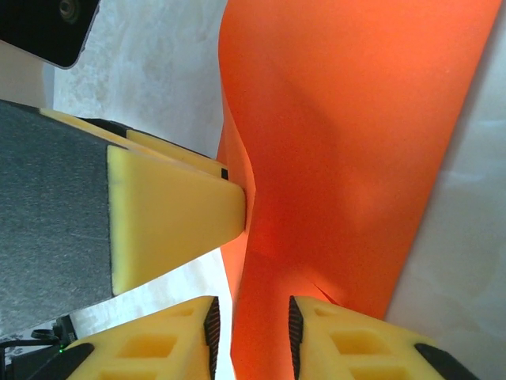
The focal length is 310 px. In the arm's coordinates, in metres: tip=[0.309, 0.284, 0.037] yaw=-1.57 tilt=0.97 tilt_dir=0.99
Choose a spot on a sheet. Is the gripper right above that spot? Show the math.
Sheet: pixel (356, 158)
Spot straight below the gripper: (309, 295)
Error right in the image ≈ 0.018 m
Error up in the image ≈ 0.046 m
Image right, in the arm's axes = (cos(yaw), sin(yaw)) = (cos(-1.57), sin(-1.57)) = (0.001, -1.000)
Image up, in the arm's axes = (-sin(yaw), cos(yaw)) = (1.000, 0.001)
Move = error right · image right + error up · image up = 0.018 · (0.001, -1.000) + 0.046 · (1.000, 0.001) = (0.046, -0.018) m
New position = tip + move = (0.309, 0.284) + (0.046, -0.018) = (0.355, 0.266) m
Length of the move = √(0.046² + (-0.018)²) = 0.049 m
Lined up (within 0.02 m)? 0.049 ≥ 0.02, so no
